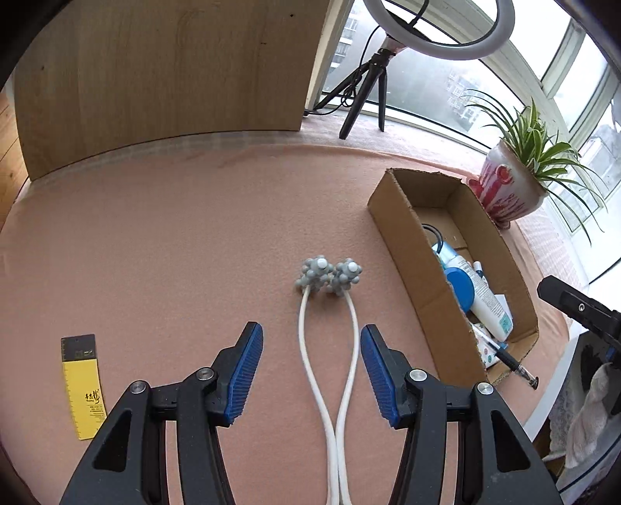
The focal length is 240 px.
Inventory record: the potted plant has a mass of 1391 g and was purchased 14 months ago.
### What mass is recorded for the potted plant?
The recorded mass of the potted plant is 1391 g.

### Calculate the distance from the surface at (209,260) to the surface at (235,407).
16.9 centimetres

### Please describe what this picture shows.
A wide-angle view shows a surface covered in pinkish fabric, with two white cords ending in grey, bobbled tips, a cardboard box of assorted items, a yellow and black object, a potted plant, a ring light on a tripod by the windows, and black gripper jaws with blue pads in the foreground.

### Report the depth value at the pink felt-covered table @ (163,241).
20.8 centimetres

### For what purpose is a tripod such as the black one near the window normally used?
A tripod is normally used to hold equipment such as a light or a camera steady.

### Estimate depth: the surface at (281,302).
21.1 centimetres

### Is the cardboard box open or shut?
The cardboard box is open.

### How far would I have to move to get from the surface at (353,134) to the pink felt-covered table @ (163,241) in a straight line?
38.8 centimetres

